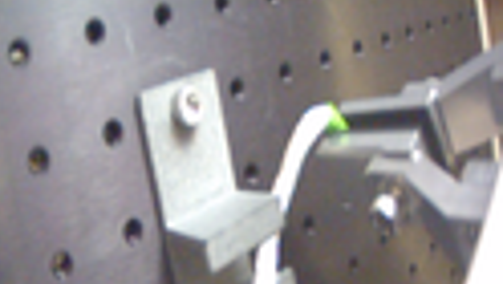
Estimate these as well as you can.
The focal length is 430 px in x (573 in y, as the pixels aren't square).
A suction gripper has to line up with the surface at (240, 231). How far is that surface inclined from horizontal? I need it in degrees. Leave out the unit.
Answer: 1
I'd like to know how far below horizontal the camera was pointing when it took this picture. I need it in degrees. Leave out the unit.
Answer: 53
